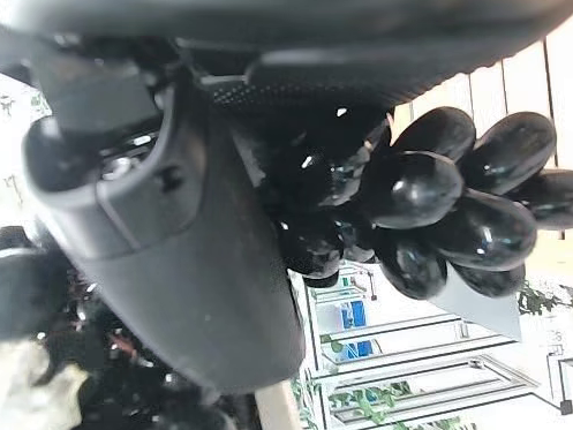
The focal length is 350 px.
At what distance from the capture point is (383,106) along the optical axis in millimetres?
91

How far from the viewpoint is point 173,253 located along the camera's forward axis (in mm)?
60

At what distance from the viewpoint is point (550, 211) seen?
11.8cm

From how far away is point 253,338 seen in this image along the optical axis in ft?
0.267

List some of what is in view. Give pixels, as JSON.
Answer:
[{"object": "grapes", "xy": [451, 200]}]

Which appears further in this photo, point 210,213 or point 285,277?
point 285,277

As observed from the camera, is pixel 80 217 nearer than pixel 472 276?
Yes

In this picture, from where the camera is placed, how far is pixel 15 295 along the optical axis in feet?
0.322

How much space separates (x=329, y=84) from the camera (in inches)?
2.66

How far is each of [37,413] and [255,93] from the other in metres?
0.117

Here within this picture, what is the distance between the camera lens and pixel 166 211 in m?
0.056

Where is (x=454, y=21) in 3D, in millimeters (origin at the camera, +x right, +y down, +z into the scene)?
(23, -27, 49)

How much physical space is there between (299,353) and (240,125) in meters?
0.068

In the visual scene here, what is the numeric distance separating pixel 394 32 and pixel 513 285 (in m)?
0.101

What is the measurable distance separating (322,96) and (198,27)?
1.37 inches

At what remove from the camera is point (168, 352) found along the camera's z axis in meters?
0.075

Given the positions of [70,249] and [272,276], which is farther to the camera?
[272,276]

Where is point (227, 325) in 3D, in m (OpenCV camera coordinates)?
(-0.013, 0.024, 0.075)
